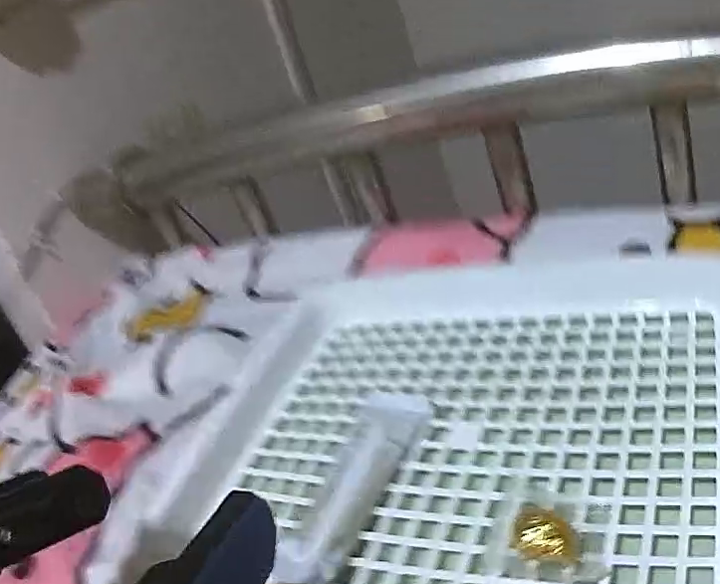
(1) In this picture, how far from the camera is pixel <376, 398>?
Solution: Approximately 35.7 cm.
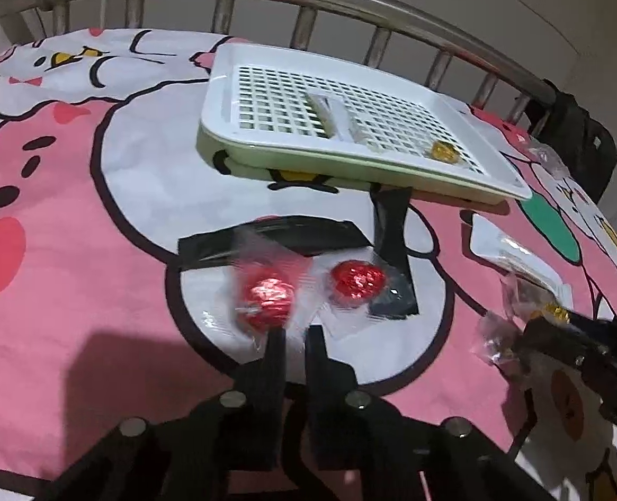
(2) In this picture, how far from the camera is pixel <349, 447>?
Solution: Approximately 6.9 cm.
